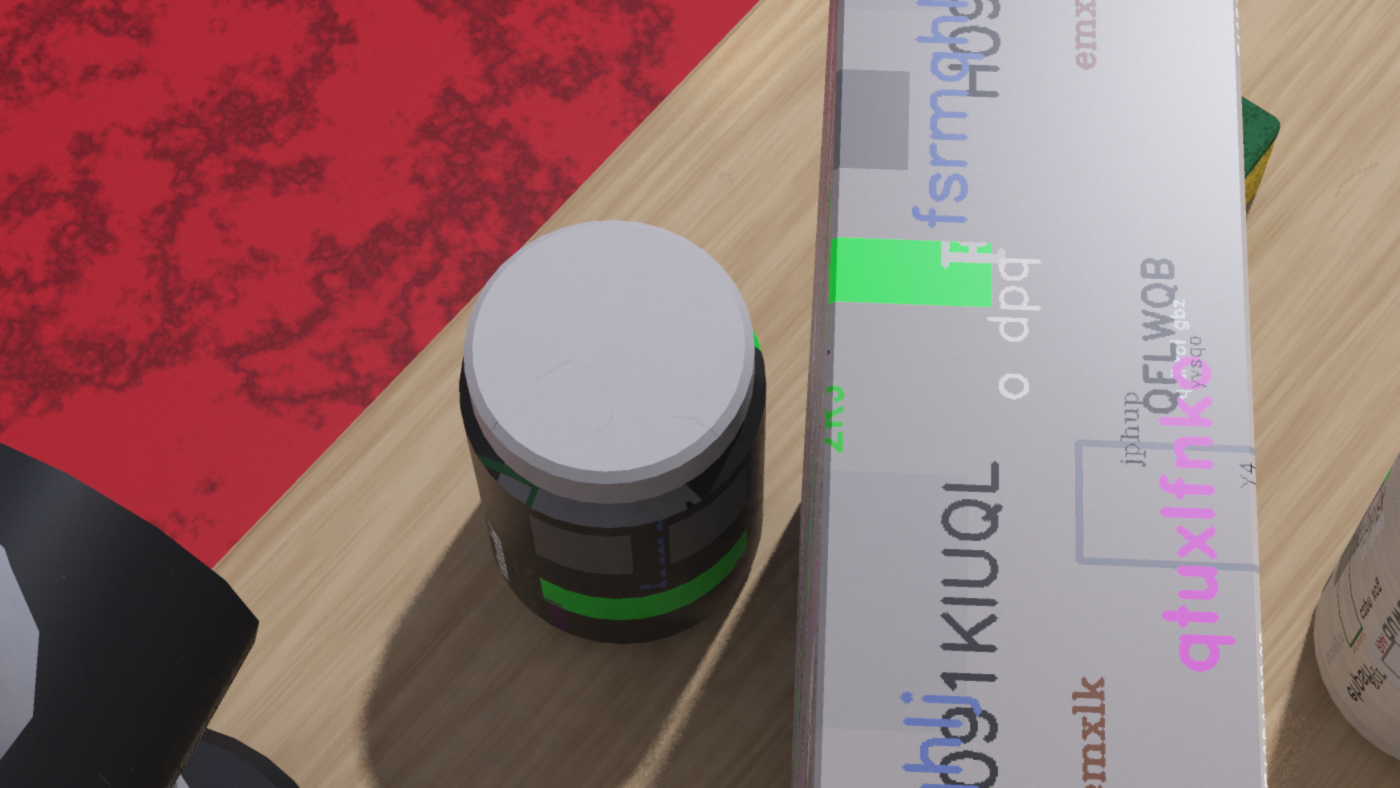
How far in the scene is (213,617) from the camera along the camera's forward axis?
460mm

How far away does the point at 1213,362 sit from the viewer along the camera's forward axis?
13.33 inches

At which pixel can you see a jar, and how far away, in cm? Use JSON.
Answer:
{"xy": [616, 429], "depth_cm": 57.0}

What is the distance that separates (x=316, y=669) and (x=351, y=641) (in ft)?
0.035

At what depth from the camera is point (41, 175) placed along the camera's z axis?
1.399 meters

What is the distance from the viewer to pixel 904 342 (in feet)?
1.116

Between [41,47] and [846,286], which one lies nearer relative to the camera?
[846,286]

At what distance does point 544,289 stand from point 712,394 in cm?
4.3

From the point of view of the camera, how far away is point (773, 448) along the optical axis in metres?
0.678

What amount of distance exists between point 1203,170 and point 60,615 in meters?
0.199

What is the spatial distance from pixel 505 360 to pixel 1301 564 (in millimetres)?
211

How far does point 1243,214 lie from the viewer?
34.7 centimetres

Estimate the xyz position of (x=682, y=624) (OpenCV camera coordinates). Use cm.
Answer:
(-0.4, 5.4, 64.9)

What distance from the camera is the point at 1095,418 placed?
336 mm

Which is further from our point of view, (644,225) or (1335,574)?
(1335,574)

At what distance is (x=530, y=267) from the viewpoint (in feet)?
1.922

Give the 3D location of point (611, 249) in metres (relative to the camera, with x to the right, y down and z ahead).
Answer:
(-0.019, -0.031, 0.587)

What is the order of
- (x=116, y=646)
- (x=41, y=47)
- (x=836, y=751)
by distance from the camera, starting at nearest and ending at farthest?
(x=836, y=751) → (x=116, y=646) → (x=41, y=47)
